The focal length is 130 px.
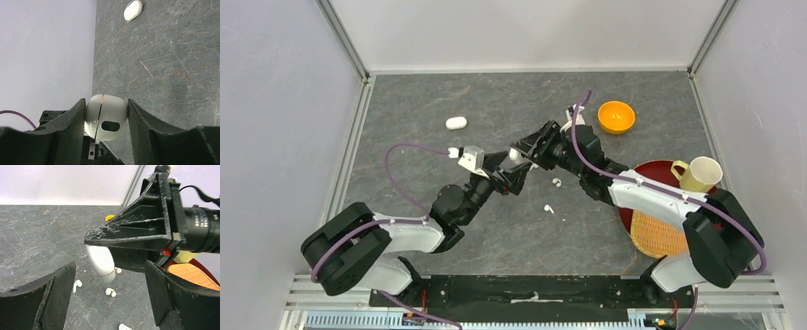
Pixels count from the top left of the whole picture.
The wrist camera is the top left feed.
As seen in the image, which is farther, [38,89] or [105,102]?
[38,89]

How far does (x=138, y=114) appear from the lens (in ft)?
0.319

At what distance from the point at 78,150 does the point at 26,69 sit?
2.058 feet

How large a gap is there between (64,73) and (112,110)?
23.77 inches

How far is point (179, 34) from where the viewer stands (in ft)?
0.881

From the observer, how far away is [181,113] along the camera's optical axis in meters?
0.265

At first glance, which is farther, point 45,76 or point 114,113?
point 45,76

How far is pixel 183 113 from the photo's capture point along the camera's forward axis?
0.857 ft

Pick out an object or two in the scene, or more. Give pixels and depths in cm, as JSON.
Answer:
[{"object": "charging case", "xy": [104, 119], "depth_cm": 13.5}]

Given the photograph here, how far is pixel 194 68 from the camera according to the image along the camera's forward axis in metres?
0.242

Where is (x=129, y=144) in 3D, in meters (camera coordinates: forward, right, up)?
(0.414, 0.061, -0.191)

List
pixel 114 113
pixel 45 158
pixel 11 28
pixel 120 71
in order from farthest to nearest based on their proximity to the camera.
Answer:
pixel 11 28
pixel 120 71
pixel 114 113
pixel 45 158

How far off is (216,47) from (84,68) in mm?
603

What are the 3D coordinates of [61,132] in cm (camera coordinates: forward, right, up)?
(6.5, -2.3, -2.4)

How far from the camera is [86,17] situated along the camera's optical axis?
0.702 m

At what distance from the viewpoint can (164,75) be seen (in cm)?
30.1

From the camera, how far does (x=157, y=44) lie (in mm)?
319

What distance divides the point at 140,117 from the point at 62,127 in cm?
5.0
